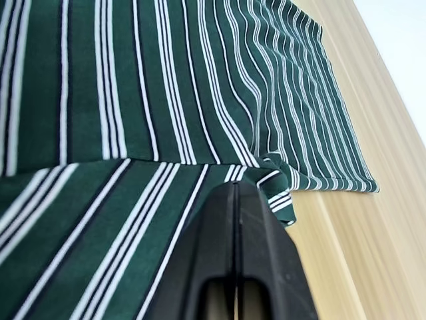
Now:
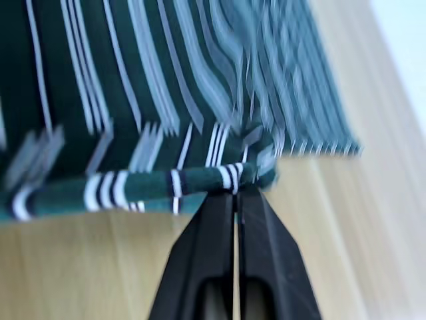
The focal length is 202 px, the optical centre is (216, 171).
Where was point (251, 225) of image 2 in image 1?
on the gripper
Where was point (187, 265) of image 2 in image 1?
on the gripper
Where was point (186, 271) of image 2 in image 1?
on the gripper
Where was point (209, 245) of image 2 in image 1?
on the gripper
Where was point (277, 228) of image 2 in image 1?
on the gripper
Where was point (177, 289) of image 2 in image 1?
on the gripper
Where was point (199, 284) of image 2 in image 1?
on the gripper
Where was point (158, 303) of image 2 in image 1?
on the gripper
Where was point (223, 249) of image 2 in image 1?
on the gripper
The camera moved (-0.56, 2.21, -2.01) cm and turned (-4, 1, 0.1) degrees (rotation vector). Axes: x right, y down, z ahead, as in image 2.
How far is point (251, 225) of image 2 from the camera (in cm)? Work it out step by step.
In image 1: it moves with the camera, so can't triangulate
Depth ≈ 6.4 cm
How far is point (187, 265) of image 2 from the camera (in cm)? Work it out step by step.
In image 1: it moves with the camera, so can't triangulate
Depth ≈ 5.7 cm
